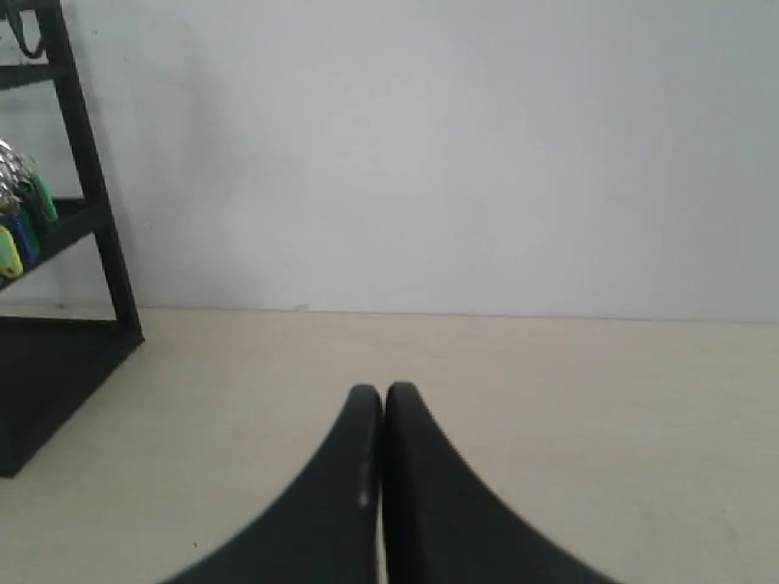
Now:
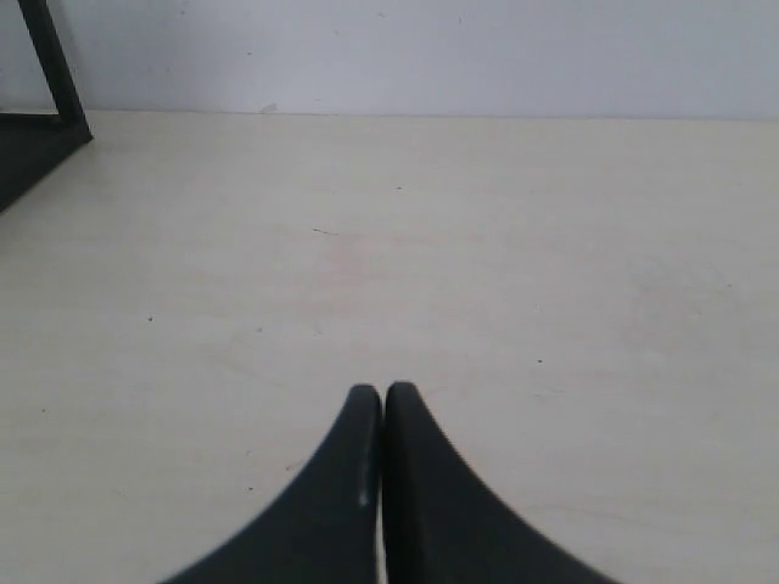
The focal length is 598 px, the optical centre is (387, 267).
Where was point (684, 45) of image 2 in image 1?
[670, 259]
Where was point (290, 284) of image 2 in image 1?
hidden
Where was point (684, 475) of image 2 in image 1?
out of view
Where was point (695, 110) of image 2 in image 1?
[687, 311]
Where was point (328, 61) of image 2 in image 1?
[355, 268]
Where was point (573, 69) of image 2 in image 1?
[573, 277]
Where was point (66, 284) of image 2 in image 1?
[124, 503]
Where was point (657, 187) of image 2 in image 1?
[656, 397]
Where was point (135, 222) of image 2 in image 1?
[185, 432]
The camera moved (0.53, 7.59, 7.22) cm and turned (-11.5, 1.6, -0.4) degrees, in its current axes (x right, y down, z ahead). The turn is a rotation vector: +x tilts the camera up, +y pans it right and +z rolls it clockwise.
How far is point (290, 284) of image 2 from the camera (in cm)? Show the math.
Match in image 1: hidden, so can't triangulate
Depth ≈ 42.8 cm
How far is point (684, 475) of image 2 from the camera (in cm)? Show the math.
Match in image 1: out of view, so can't triangulate
Depth ≈ 29.7 cm
